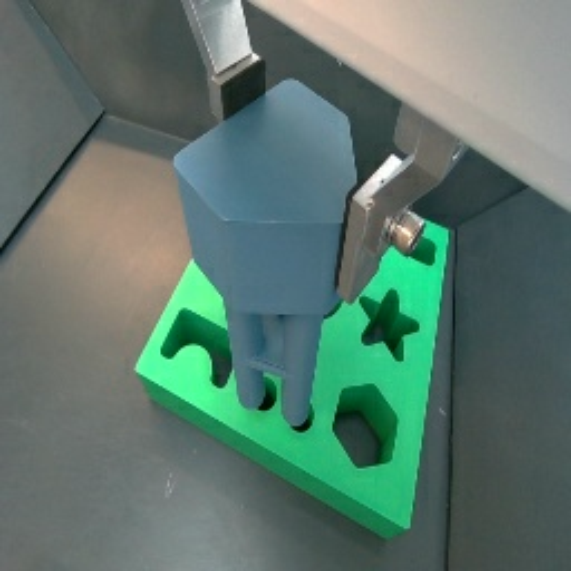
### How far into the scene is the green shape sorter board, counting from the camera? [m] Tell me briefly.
It's 0.300 meters away.

